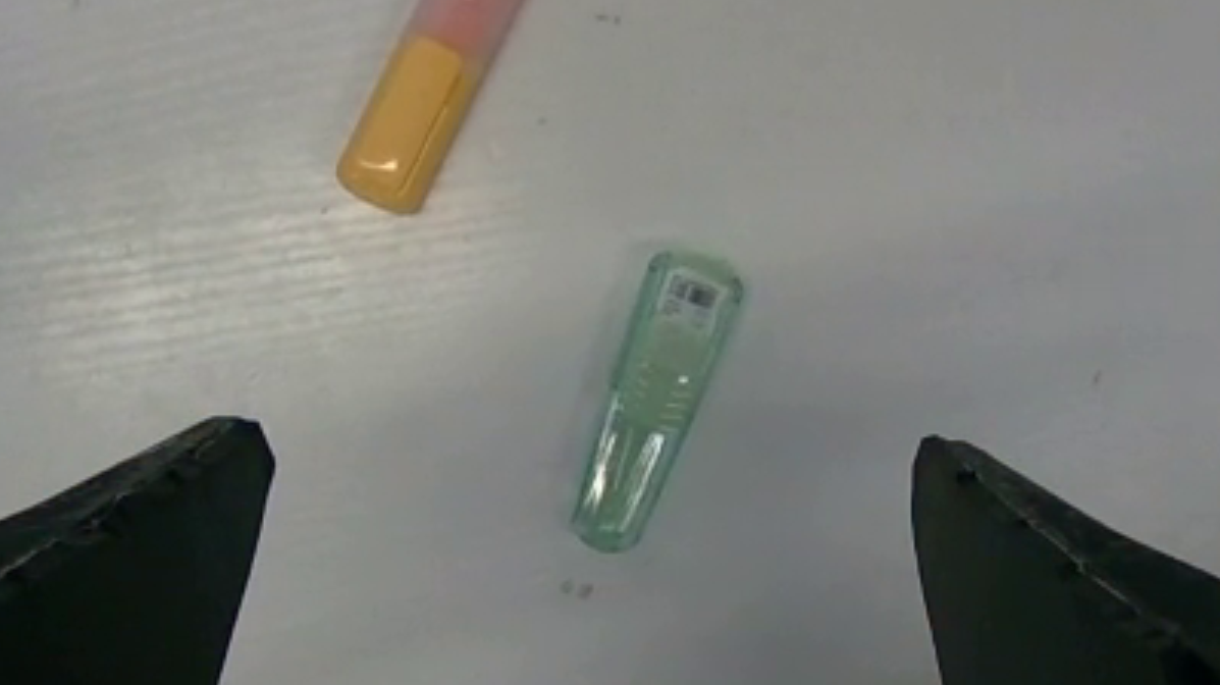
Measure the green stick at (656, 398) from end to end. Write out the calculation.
Actual size ~ 8.6 cm
Opposite edges: (605, 552), (704, 256)
Size in pixels = sqrt((704 - 605)**2 + (552 - 256)**2) = 312 px
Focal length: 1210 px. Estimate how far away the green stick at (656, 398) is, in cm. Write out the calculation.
Distance from the camera = focal length * actual size / size in pixels = 1210 * 8.6 / 312 = 33.4 cm
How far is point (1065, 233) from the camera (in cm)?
35.1
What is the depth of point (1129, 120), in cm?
35.2
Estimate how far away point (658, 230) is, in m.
0.338
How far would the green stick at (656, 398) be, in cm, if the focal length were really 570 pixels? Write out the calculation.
Distance from the camera = focal length * actual size / size in pixels = 570 * 8.6 / 312 = 15.7 cm
